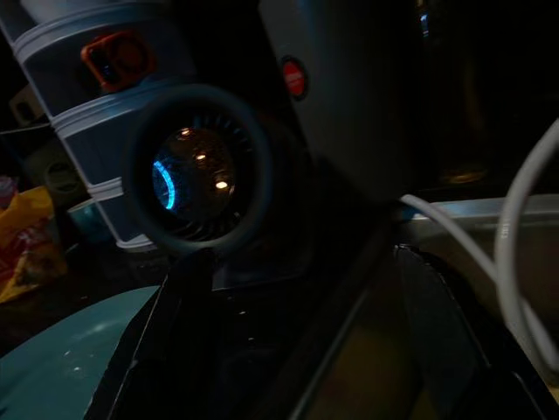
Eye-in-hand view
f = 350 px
Which one is less deep in the scene, the spot at pixel 148,52 or the spot at pixel 73,216?
A: the spot at pixel 148,52
B: the spot at pixel 73,216
A: the spot at pixel 148,52
Between the spot at pixel 254,346 and the spot at pixel 110,20, which is nearer the lens?
A: the spot at pixel 110,20
B: the spot at pixel 254,346
B: the spot at pixel 254,346
Work out how far the spot at pixel 320,388 is from the camera's viewpoint.
A: 250mm
B: 119mm
C: 57mm
A: 250mm
The spot at pixel 326,319: more than 600mm from the lens or not?
A: Yes
B: No
B: No
How far back from the lens is the spot at pixel 72,365?
A: 206mm
B: 315mm
B: 315mm
Q: distance between the spot at pixel 110,20 and the spot at pixel 254,346?
A: 416mm
B: 264mm
C: 657mm
A: 416mm
